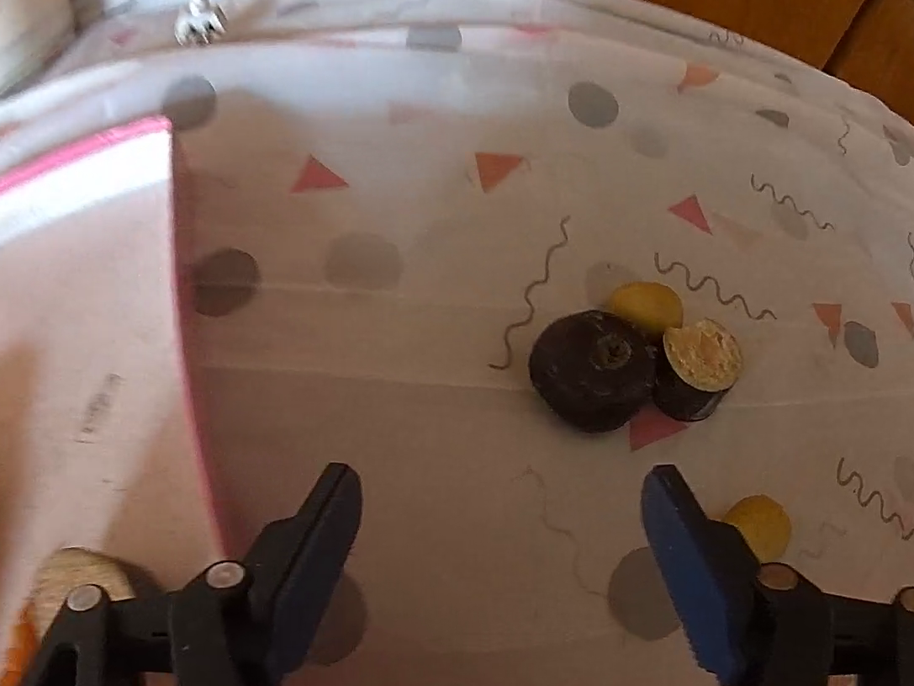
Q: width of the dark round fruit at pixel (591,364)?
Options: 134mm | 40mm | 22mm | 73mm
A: 40mm
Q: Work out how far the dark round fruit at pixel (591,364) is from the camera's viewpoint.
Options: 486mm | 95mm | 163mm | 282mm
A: 163mm
